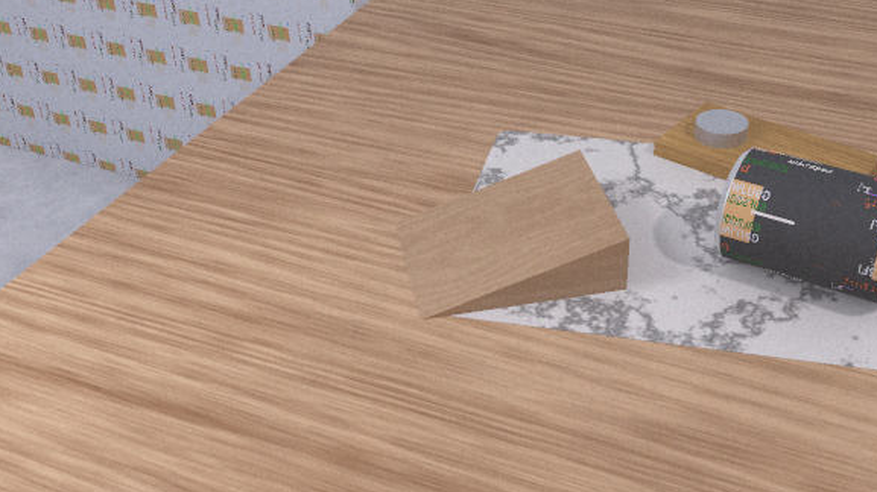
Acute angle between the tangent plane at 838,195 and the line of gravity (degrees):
66
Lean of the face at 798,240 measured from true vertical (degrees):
13
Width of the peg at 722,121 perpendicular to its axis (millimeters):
39
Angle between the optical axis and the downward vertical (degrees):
55
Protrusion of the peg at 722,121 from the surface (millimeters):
12
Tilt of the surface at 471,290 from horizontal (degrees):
16
